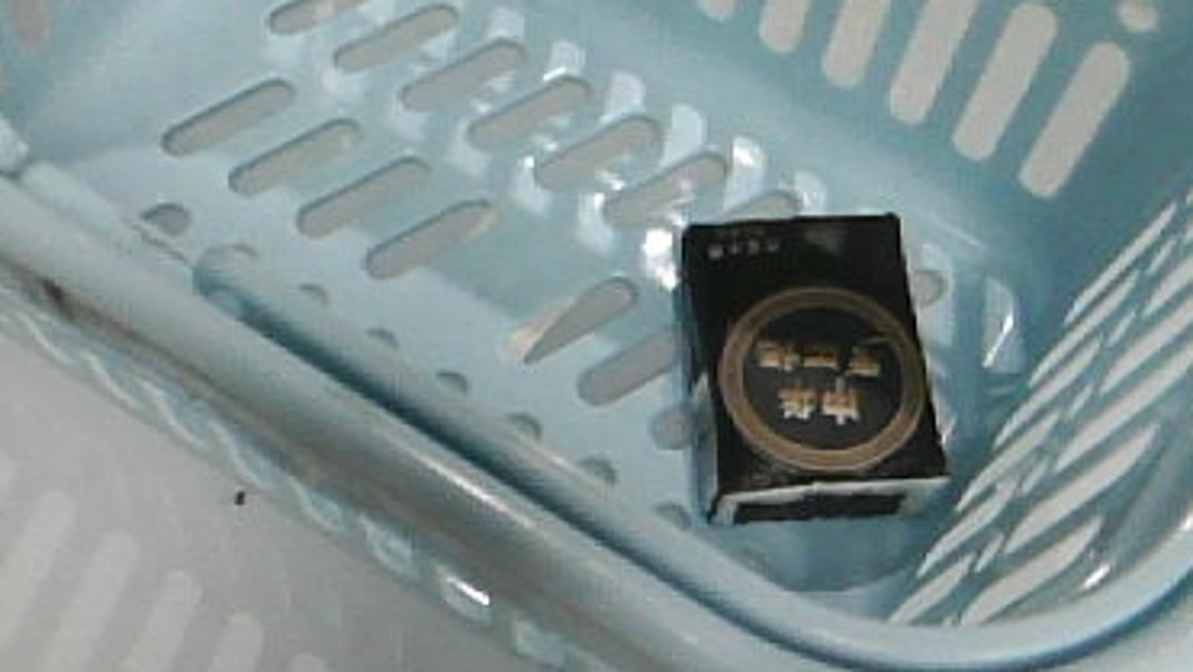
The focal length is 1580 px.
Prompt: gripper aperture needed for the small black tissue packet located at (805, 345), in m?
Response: To fit around the small black tissue packet located at (805, 345), the fingers should spread 0.056 m.

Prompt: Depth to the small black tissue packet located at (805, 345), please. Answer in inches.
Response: In camera coordinates, the small black tissue packet located at (805, 345) has a depth of 15.1 in.

